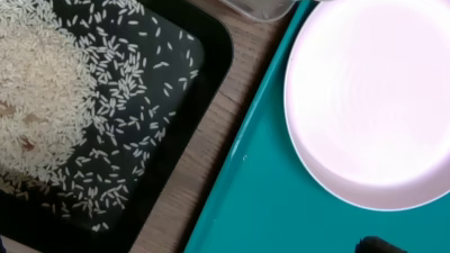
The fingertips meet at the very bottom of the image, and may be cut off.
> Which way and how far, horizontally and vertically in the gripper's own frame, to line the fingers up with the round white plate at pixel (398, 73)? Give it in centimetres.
17.5 centimetres right / 2.1 centimetres down
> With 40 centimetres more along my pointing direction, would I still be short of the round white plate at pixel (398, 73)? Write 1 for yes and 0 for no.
0
